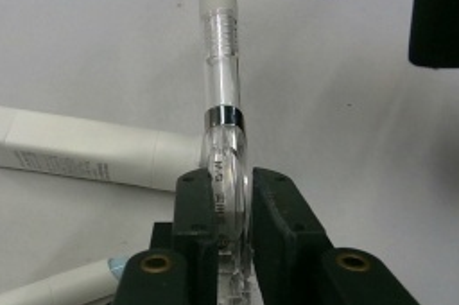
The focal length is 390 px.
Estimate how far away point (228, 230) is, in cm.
9.1
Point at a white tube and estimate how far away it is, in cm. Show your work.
Pixel: (33, 142)
Opposite edges: (83, 177), (92, 120)
Span in pixels = sqrt((92 - 83)^2 + (177 - 120)^2) = 58 px
Physical span: about 2.4 cm
Distance from the camera = focal length * physical span / span in pixels = 390 * 2.4 / 58 = 16.1 cm
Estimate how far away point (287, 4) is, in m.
0.261
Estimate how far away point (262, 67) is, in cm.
22.4
